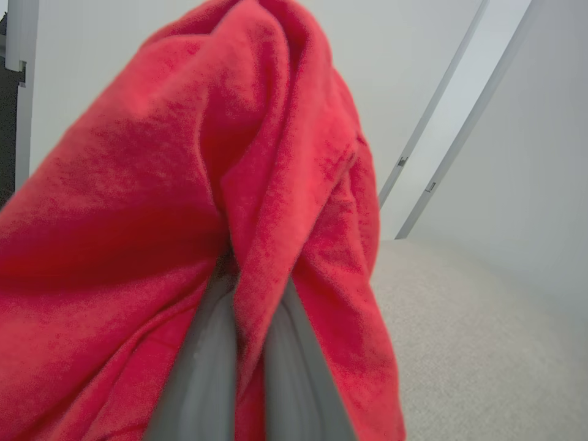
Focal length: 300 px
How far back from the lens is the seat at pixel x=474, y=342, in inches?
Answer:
15.4 in
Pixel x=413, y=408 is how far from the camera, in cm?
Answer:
26.4 cm
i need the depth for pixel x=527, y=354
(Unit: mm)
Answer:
413 mm
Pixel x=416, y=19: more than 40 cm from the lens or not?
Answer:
Yep
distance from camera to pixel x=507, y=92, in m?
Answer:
0.791 m
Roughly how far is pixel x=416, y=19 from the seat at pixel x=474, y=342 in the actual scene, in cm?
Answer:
73.0 cm
